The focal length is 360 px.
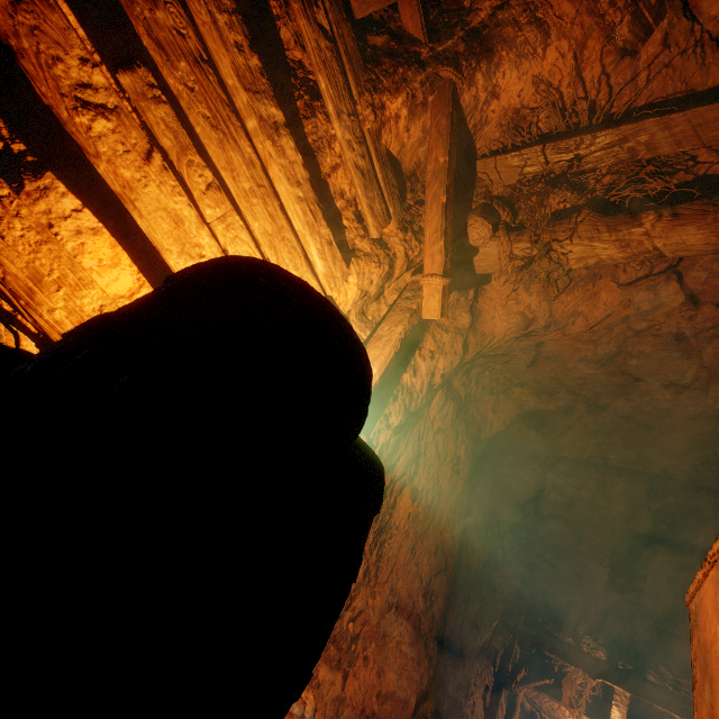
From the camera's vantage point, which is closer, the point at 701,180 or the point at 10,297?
the point at 10,297

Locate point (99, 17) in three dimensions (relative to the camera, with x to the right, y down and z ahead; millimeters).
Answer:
(-1162, -1529, 1606)

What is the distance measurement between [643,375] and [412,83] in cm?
421

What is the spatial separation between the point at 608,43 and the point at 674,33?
393 millimetres

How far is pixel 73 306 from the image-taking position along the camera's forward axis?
1.27 metres

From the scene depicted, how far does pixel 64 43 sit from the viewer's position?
1207 millimetres

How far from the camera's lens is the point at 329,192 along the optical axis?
2.56 meters

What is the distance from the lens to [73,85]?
1.23 meters

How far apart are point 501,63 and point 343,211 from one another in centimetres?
163

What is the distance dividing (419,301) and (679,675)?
9827mm

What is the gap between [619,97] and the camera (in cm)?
282

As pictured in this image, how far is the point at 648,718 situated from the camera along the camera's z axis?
8.09 m

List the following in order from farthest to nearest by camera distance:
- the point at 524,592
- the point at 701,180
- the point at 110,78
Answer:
the point at 524,592 > the point at 701,180 > the point at 110,78

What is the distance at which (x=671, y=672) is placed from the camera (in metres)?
7.16

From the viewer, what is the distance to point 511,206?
3.40 m

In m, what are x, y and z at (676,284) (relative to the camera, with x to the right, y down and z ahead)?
(3.15, -0.74, 3.57)

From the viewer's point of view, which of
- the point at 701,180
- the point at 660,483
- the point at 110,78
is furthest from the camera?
the point at 660,483

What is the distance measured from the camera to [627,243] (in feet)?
9.09

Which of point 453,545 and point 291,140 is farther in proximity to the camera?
point 453,545

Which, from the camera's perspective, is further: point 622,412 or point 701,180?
point 622,412

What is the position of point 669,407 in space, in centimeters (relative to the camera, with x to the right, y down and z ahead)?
(390, 60, 454)

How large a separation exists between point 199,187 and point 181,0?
107 centimetres

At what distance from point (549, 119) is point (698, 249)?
1.56 metres
